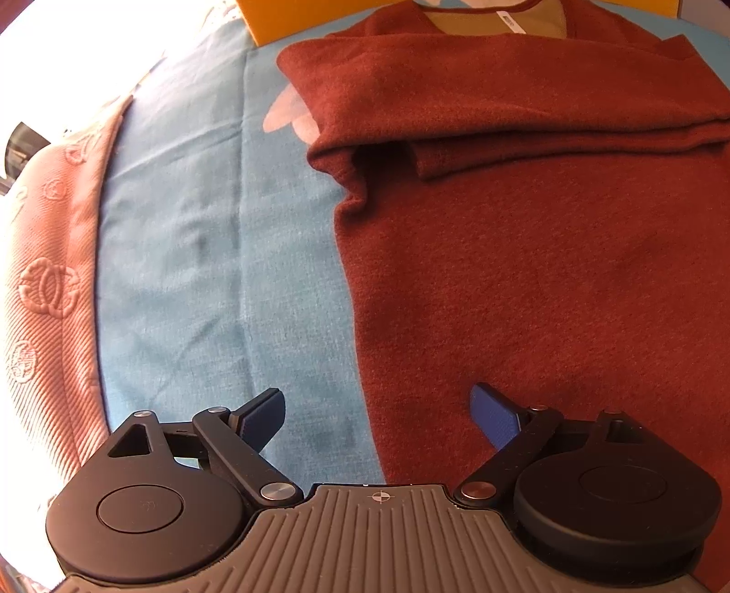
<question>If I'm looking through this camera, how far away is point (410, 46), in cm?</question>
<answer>20.3 centimetres, roughly.</answer>
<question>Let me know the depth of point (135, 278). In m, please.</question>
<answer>Close to 0.214 metres.</answer>
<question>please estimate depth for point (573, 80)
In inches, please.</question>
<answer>Estimated at 7.4 inches.</answer>
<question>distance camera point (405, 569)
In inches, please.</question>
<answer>1.7 inches from the camera.</answer>
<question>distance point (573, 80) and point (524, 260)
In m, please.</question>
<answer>Around 0.171 metres, point to point.</answer>
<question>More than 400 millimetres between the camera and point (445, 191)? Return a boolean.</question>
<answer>False</answer>
